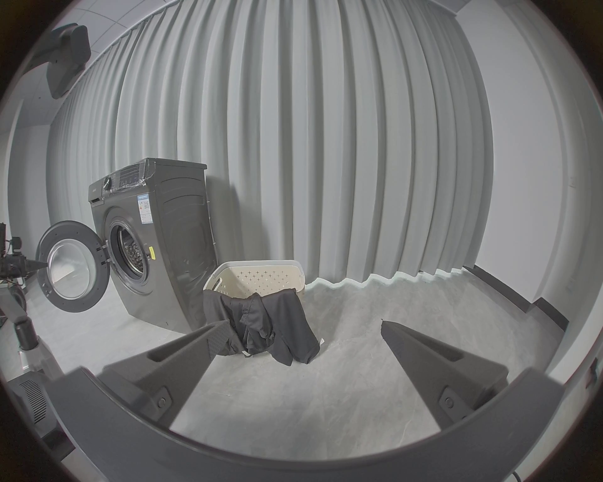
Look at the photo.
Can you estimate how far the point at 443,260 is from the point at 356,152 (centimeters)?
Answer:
Roughly 115.7 centimeters.
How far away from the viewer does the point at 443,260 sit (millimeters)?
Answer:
Roughly 1127 millimeters from the viewpoint.
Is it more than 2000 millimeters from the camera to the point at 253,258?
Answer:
nope
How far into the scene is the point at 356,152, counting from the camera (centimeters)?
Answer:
Estimated at 92.7 centimeters.
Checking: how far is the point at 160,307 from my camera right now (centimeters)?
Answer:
Roughly 62.4 centimeters.
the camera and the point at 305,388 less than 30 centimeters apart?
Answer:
nope
